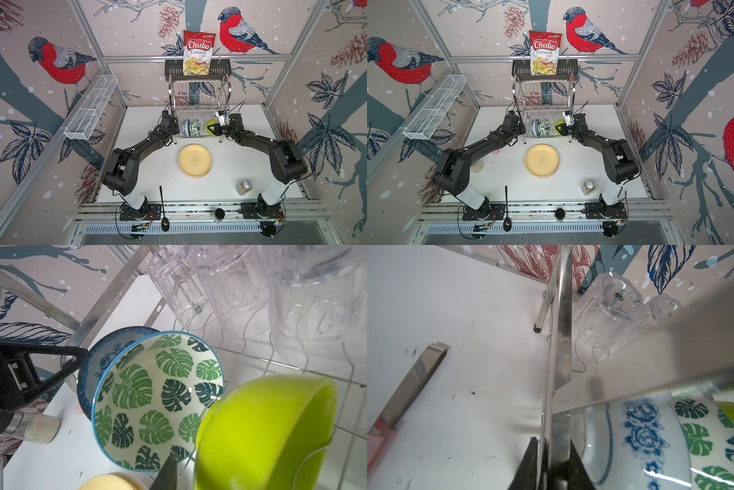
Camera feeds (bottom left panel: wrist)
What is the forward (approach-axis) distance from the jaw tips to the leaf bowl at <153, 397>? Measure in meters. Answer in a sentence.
Ignoring sideways offset, the leaf bowl at <153, 397> is ahead of the fingertips along the approach axis by 0.096 meters.

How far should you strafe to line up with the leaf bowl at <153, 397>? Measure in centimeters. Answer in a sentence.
To line the gripper up with the leaf bowl at <153, 397>, it needs to move 5.5 centimeters left.

